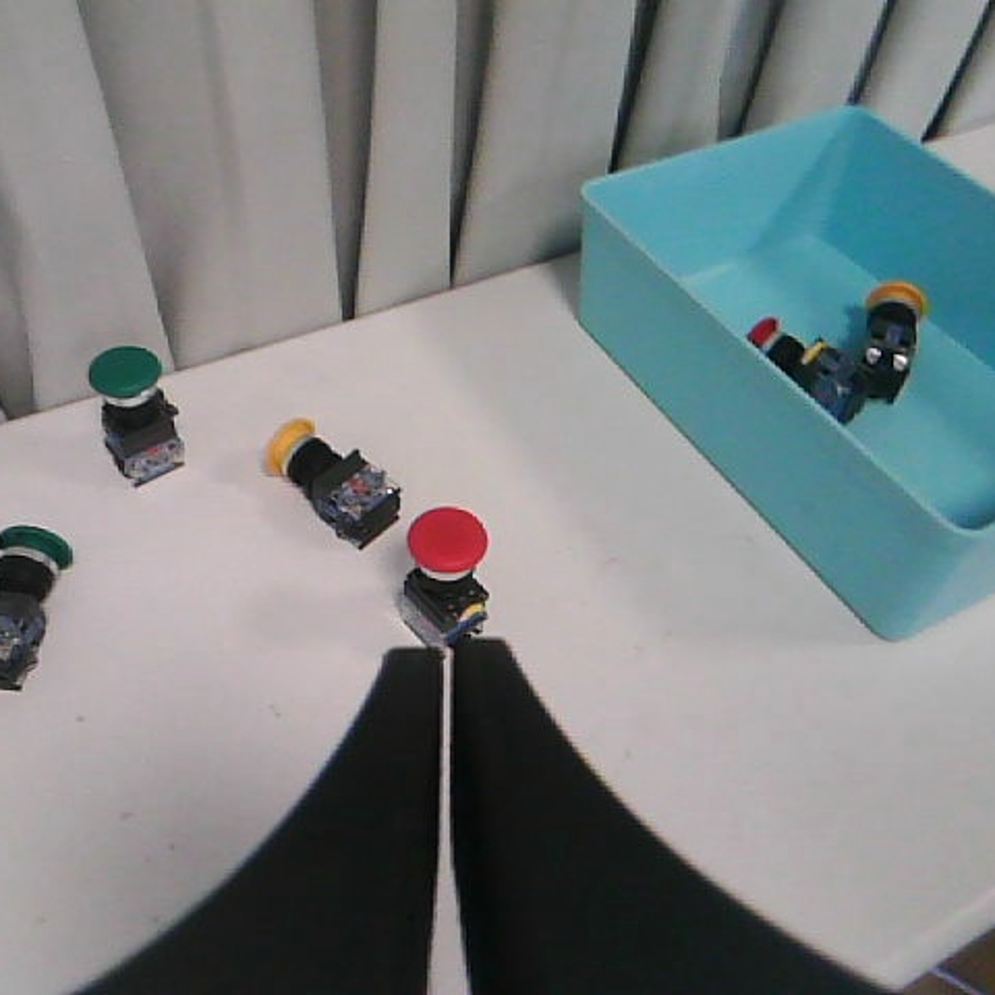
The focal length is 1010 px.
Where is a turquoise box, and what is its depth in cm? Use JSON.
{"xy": [838, 177], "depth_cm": 73.1}
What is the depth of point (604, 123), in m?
0.663
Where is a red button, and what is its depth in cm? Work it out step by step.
Location: (446, 537)
Edge pixels: (409, 541), (488, 541)
Apparent size = 488 - 409 = 79 px
Actual size ≈ 3.6 cm
Depth = focal length · actual size / apparent size = 1010 · 3.6 / 79 = 46.0 cm
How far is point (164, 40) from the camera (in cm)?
50.0
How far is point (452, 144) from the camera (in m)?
0.622
